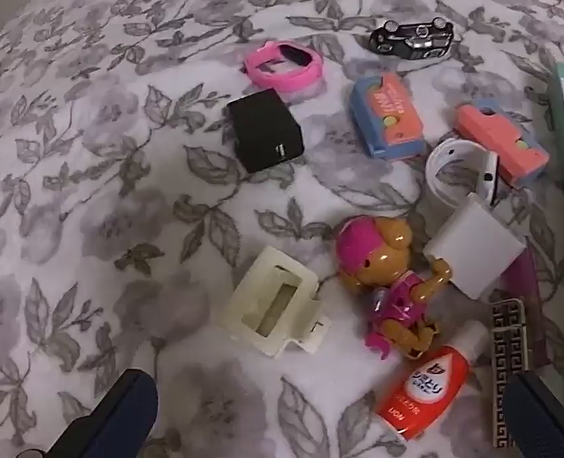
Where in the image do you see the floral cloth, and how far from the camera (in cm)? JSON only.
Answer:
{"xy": [62, 198], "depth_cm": 30.7}

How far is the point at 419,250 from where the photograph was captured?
0.778 feet

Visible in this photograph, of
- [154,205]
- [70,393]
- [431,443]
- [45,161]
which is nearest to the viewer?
[431,443]

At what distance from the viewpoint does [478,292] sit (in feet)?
0.662

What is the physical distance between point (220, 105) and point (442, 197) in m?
0.193

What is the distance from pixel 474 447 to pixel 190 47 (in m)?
0.413

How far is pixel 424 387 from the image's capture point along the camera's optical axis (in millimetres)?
180

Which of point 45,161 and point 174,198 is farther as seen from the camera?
point 45,161

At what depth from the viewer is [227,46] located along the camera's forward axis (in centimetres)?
36.5

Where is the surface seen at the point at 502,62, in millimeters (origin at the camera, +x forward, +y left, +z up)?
(310, -194, 155)

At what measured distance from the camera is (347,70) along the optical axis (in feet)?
1.068

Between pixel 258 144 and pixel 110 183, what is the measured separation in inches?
4.99

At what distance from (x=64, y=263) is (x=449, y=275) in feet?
0.854

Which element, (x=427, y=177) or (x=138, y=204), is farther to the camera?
(x=138, y=204)

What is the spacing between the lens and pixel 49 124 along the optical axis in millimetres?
358

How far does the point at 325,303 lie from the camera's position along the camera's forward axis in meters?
0.230

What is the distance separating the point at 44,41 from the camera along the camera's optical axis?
1.569 feet

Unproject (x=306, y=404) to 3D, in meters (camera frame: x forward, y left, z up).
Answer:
(0.203, -0.012, -0.093)
